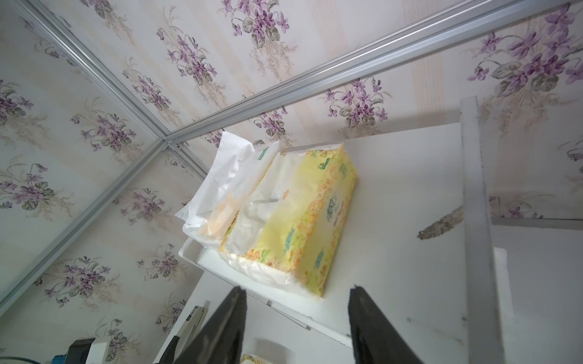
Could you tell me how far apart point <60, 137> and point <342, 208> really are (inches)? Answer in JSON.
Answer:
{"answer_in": 29.5}
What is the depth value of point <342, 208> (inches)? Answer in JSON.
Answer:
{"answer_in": 7.5}
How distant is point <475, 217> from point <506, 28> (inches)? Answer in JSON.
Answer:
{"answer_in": 11.1}
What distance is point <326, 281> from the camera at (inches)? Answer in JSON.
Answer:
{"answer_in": 6.6}
